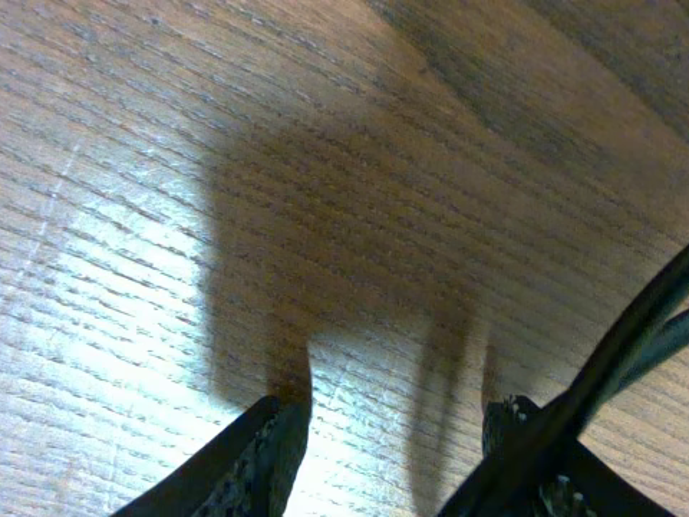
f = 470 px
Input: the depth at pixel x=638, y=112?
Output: 0.080 metres
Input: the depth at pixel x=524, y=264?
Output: 0.089 metres
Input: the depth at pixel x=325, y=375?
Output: 0.095 metres
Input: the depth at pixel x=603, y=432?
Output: 0.102 metres
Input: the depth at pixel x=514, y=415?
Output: 0.082 metres
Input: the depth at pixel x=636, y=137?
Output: 0.082 metres
